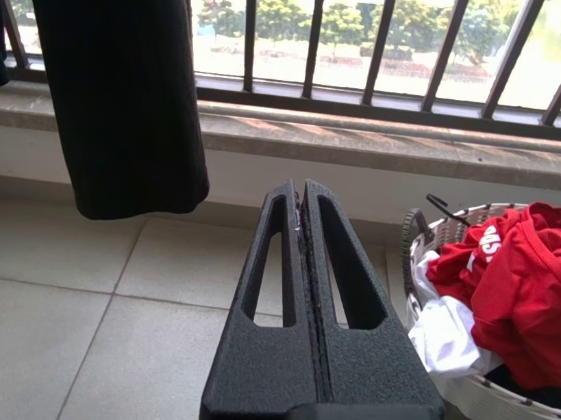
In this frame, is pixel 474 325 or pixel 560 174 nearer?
pixel 474 325

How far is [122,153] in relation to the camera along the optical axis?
36.0cm

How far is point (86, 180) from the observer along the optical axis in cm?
37.7

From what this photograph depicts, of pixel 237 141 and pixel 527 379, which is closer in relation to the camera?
pixel 527 379

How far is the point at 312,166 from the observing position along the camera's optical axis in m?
0.978

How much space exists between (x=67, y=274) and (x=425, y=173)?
0.817 metres

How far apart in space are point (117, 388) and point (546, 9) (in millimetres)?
1068

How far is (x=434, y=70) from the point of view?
35.78 inches

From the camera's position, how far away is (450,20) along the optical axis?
851 mm

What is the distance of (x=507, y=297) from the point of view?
50.6 cm

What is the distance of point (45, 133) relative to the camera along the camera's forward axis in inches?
38.49

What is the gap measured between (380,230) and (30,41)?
3.075ft

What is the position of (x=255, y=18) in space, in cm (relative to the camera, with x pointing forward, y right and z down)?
(86.6, -5.2, -37.5)

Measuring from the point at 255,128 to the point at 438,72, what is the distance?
1.284ft

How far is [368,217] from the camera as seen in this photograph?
107.6 cm

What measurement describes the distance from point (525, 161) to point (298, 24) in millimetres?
552

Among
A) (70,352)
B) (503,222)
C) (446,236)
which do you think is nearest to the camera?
(503,222)

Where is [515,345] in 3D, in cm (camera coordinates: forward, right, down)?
(51.0, 26.3, 15.3)

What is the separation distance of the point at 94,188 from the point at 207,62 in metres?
0.673

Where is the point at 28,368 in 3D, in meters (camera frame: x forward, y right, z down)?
(0.814, -0.482, 0.302)

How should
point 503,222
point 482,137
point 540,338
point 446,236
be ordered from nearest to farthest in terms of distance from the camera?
point 540,338, point 503,222, point 446,236, point 482,137

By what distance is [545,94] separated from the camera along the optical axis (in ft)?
3.191
